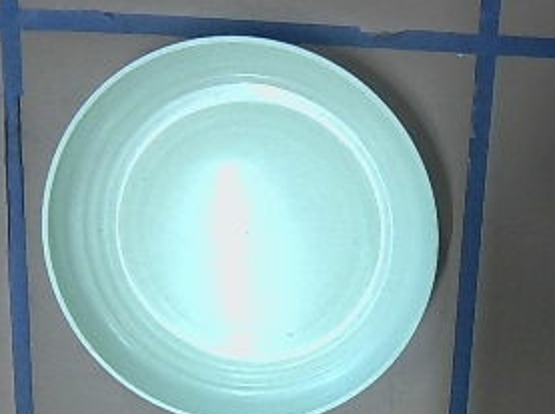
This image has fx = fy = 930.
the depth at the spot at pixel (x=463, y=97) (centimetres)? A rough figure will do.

The spot at pixel (x=463, y=97) is at a depth of 48cm.

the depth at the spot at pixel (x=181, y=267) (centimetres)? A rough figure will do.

The spot at pixel (x=181, y=267) is at a depth of 50cm.

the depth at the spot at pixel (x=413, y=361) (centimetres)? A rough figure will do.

The spot at pixel (x=413, y=361) is at a depth of 49cm.

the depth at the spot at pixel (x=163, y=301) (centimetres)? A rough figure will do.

The spot at pixel (x=163, y=301) is at a depth of 51cm.

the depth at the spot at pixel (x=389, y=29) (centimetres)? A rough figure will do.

The spot at pixel (x=389, y=29) is at a depth of 48cm.

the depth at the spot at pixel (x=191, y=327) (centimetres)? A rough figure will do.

The spot at pixel (x=191, y=327) is at a depth of 51cm.

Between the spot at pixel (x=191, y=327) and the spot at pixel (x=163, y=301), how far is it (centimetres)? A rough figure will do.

Between the spot at pixel (x=163, y=301) and the spot at pixel (x=191, y=327), the distance is 2cm.

